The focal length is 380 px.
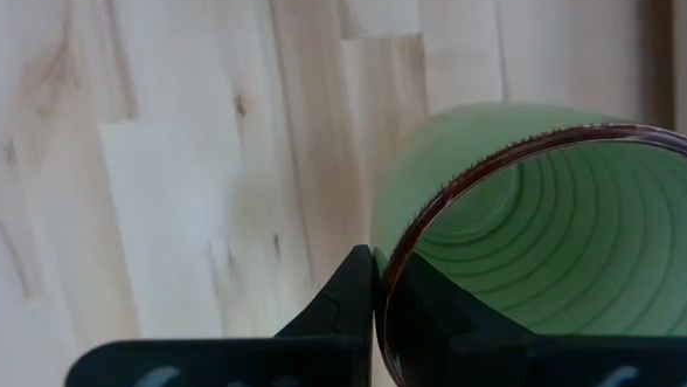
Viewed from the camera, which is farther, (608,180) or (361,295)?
(608,180)

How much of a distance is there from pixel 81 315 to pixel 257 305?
0.313ft

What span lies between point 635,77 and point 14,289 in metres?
0.37

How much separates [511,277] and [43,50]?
242 millimetres

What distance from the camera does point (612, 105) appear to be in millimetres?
221

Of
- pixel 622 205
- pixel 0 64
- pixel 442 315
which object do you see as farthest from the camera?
pixel 0 64

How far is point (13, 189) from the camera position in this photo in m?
0.20

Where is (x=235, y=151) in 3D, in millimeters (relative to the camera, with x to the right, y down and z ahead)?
(-58, -23, 204)

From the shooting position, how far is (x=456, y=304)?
0.07 meters

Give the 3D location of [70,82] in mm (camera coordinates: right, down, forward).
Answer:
(-140, -57, 193)

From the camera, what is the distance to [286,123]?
0.673 feet

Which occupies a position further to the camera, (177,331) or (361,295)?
(177,331)

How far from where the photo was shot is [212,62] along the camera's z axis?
198 mm

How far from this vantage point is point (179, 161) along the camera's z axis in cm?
20.2

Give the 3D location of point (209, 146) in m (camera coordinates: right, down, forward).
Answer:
(-0.072, -0.025, 0.202)

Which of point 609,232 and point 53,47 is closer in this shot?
point 609,232

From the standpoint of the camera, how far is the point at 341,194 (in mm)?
211

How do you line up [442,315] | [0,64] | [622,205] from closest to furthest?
[442,315], [622,205], [0,64]

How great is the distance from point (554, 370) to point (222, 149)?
19.2cm

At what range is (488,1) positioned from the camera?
209mm

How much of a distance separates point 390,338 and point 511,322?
0.03m

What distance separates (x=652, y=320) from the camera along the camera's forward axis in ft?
0.37

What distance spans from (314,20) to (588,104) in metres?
0.16
